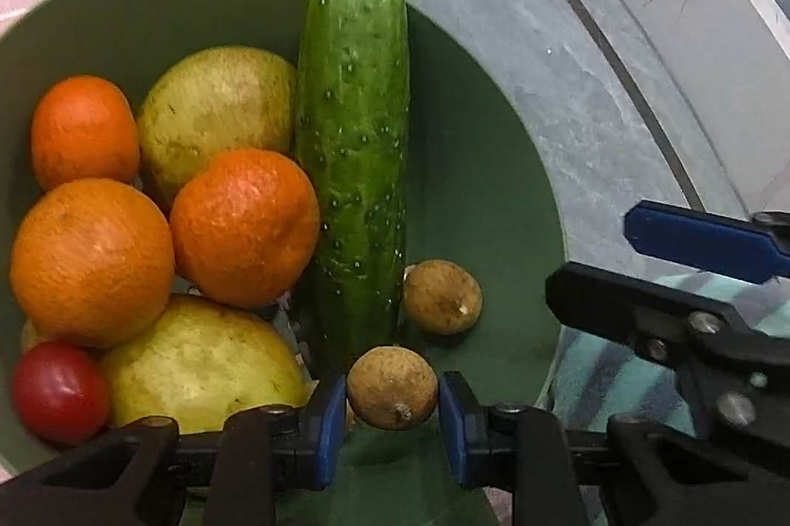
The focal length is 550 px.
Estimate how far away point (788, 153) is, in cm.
100.3
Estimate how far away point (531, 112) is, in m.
0.933
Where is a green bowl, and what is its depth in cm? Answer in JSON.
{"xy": [492, 177], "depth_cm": 19.9}
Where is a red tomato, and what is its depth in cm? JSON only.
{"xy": [59, 391], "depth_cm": 11.4}
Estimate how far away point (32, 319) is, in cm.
11.5
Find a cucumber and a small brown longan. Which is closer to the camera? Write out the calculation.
Cucumber: pixel (354, 148), depth ~ 16.6 cm
Small brown longan: pixel (442, 296), depth ~ 18.6 cm
Depths: 16.6 < 18.6
Closer: cucumber
